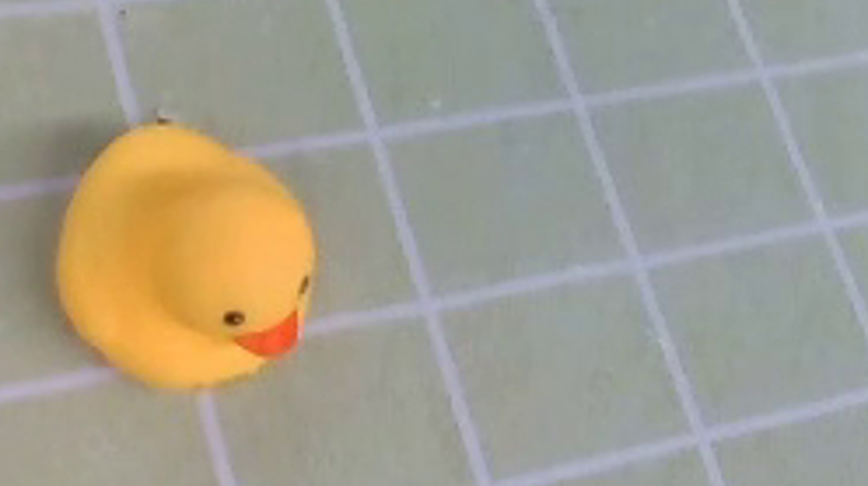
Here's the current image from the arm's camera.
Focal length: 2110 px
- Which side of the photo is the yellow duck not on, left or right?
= right
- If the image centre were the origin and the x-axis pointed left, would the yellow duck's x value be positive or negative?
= positive
